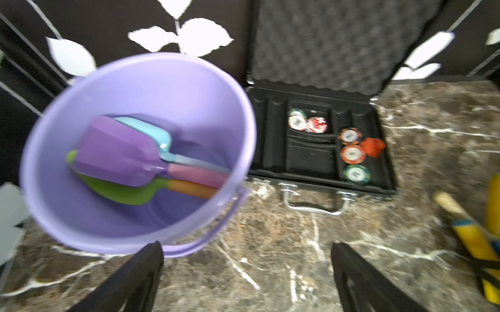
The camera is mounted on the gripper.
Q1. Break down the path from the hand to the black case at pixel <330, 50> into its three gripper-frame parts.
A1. right 167 mm / up 99 mm / forward 326 mm

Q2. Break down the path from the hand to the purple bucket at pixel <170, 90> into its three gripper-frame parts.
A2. left 107 mm / up 48 mm / forward 200 mm

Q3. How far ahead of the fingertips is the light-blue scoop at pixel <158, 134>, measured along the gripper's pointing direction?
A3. approximately 173 mm

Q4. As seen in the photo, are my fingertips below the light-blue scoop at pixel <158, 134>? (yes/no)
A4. yes

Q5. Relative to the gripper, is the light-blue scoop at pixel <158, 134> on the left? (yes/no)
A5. yes

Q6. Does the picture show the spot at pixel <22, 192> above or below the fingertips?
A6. above

